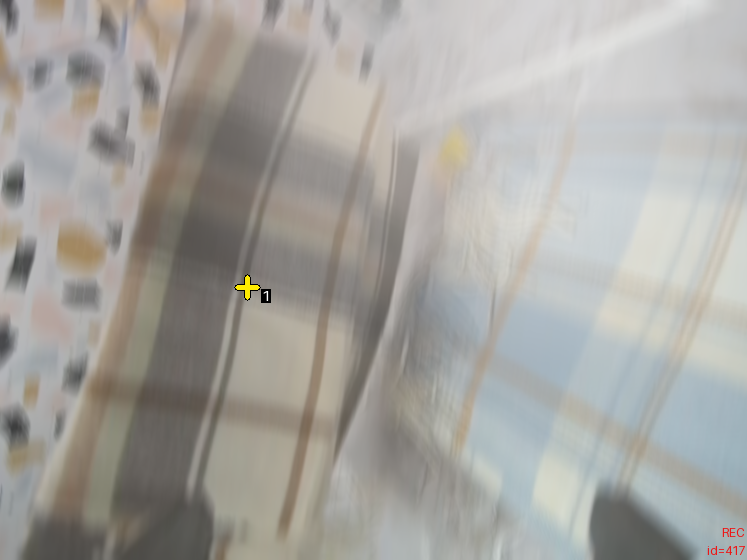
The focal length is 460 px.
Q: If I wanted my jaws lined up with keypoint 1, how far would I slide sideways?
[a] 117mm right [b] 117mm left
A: b
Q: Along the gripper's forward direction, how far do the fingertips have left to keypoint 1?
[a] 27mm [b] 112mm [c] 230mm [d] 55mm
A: c
